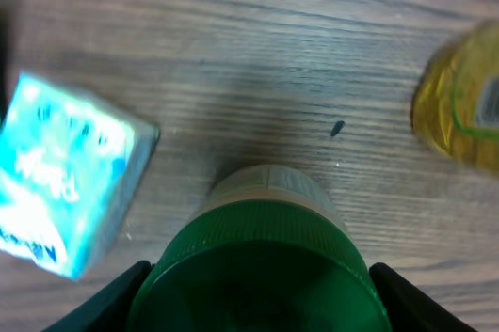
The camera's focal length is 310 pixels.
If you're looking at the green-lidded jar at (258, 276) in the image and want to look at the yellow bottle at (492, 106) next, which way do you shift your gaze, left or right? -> Right.
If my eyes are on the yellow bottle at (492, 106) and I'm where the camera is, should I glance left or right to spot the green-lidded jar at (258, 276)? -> Left.
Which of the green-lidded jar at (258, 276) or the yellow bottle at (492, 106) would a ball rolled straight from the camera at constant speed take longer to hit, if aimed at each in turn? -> The yellow bottle.
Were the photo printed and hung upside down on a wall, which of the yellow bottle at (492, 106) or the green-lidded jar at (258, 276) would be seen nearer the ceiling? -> The green-lidded jar.
